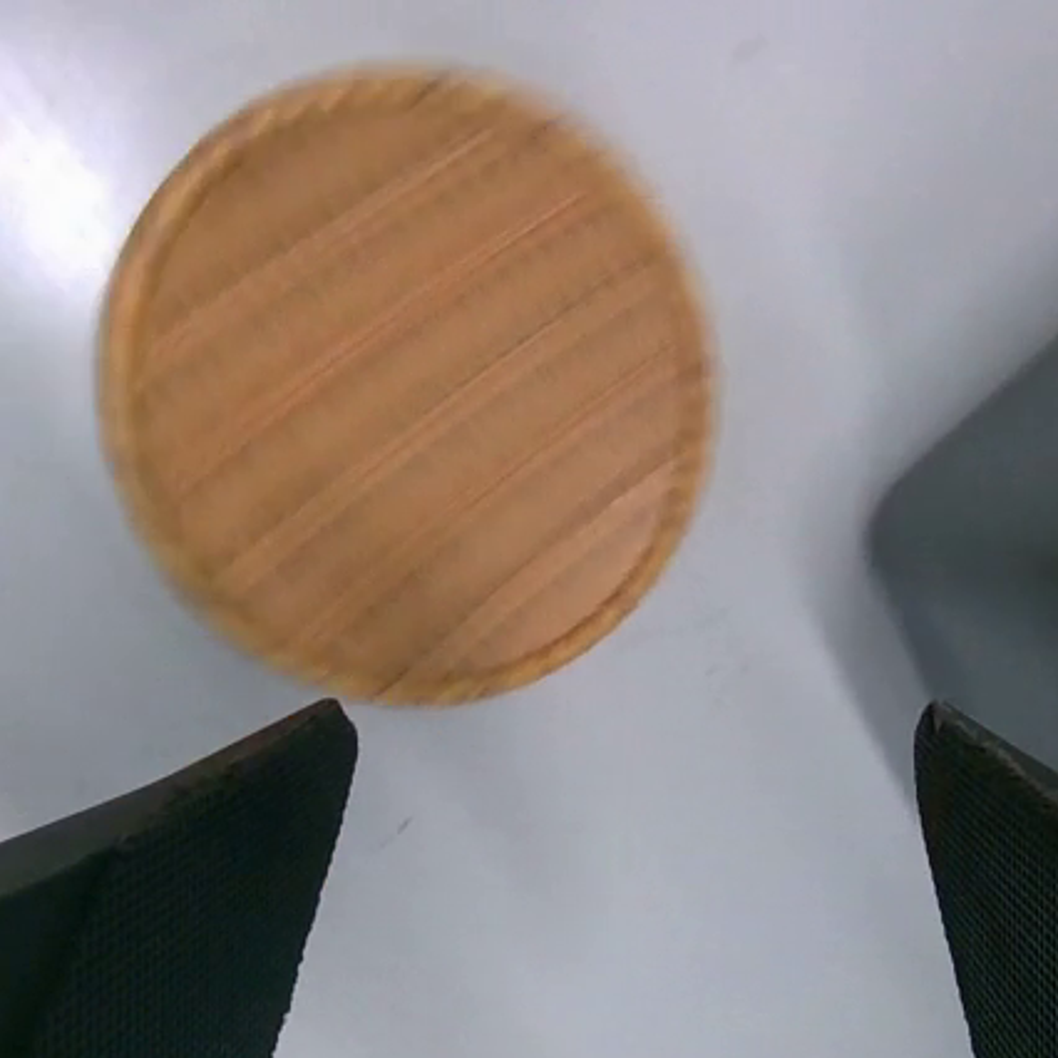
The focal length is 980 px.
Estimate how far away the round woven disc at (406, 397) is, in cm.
28.5
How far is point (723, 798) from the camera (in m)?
0.40
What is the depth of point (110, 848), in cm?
8.8
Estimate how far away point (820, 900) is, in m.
0.44
